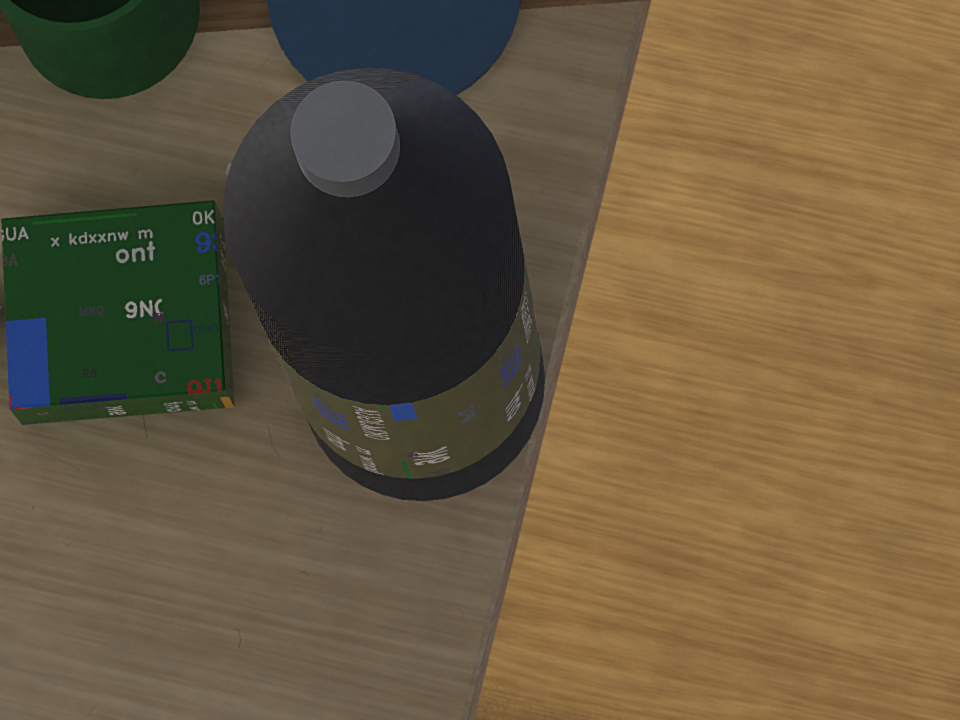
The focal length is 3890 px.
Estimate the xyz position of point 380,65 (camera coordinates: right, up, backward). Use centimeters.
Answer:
(-3.7, 10.8, -142.8)

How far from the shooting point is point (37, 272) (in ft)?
4.569

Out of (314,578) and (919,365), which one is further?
(919,365)

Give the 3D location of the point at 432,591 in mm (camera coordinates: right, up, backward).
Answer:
(-17, -82, -1385)

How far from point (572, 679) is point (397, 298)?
1107 millimetres

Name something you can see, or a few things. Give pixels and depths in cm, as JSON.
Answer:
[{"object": "box", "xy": [117, 313], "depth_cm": 138.7}]

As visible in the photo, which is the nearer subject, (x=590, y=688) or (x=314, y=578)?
(x=314, y=578)

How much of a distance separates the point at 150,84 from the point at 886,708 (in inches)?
36.13

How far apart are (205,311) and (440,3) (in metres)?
0.148

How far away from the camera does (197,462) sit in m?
1.401

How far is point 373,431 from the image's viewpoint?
1284 mm

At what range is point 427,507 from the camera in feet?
4.568

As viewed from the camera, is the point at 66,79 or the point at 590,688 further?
the point at 590,688

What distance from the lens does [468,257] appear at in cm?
115.9

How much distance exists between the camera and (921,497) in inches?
88.63

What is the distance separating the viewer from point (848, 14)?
91.43 inches

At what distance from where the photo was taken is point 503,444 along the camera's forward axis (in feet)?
4.463

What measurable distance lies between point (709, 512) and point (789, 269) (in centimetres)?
15.3
